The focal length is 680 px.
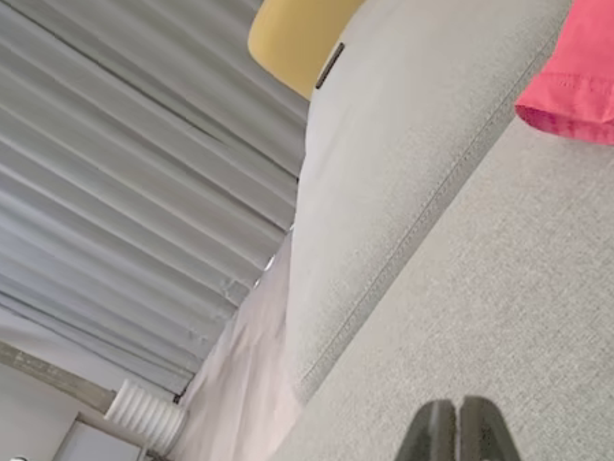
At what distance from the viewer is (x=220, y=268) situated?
13.874 feet

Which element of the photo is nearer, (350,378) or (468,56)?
(350,378)

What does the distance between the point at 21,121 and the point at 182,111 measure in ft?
2.704

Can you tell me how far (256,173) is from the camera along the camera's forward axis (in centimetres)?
405.1

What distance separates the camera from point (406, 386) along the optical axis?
0.316 metres

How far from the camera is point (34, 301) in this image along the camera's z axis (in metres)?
4.348

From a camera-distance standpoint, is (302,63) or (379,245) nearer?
(379,245)

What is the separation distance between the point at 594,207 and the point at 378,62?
1063mm

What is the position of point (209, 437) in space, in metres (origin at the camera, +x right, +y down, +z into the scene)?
(-0.413, 0.864, 2.863)

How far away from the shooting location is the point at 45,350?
4.212 m

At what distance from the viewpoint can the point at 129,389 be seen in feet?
12.005

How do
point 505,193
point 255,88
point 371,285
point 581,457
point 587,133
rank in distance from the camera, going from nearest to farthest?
point 581,457 < point 587,133 < point 505,193 < point 371,285 < point 255,88

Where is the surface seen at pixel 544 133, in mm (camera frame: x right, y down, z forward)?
(124, -52, 353)

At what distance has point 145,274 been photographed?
4260mm

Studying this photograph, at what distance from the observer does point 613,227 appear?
0.235 metres

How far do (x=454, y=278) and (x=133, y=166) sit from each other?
3.867 meters

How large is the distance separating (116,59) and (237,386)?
1.892 meters

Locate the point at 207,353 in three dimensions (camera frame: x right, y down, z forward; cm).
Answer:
(-62.4, 77.8, 439.2)

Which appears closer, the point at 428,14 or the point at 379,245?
the point at 379,245

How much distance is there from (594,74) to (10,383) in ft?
13.001

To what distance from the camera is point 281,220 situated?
4111mm

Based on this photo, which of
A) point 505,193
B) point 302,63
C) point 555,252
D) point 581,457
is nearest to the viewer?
point 581,457

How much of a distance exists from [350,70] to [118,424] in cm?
241.0
